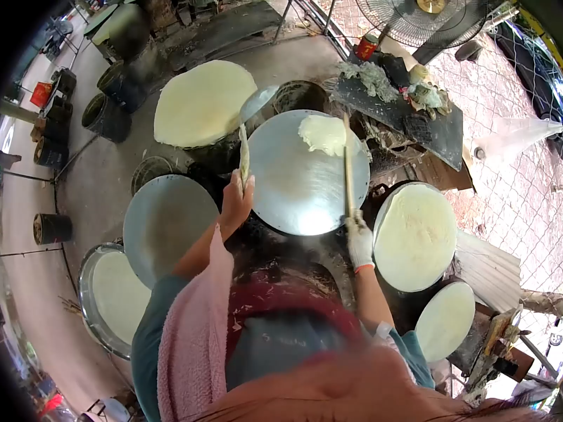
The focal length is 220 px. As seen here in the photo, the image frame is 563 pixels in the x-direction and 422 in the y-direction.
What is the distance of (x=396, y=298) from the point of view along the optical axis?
82.8 cm

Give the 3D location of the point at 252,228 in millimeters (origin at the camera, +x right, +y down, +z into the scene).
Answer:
(-127, 74, 934)

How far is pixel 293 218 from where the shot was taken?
0.617 m

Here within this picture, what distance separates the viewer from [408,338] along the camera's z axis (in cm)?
35.3

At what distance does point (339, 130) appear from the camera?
0.607 m

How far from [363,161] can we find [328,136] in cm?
13.4

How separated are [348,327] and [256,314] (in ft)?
0.447

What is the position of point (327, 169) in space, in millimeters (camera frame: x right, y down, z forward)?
(133, -123, 623)

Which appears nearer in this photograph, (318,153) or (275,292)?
(275,292)

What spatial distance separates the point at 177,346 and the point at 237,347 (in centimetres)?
7.1

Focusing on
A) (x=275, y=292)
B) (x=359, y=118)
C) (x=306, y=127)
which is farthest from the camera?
(x=359, y=118)

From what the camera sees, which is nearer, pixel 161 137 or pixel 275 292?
pixel 275 292

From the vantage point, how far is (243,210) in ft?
1.401

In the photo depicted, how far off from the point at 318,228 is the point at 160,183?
505mm

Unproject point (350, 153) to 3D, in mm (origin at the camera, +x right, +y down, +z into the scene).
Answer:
(200, -174, 608)

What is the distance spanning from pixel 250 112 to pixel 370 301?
0.454m

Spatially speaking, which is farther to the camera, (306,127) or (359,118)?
(359,118)

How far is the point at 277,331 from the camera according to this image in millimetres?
243

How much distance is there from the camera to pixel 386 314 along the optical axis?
0.415 metres

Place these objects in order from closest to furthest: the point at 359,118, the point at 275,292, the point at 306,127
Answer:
the point at 275,292 < the point at 306,127 < the point at 359,118

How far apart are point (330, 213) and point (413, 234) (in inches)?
11.96

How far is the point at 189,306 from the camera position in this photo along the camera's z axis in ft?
0.721

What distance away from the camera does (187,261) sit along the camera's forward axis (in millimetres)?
406
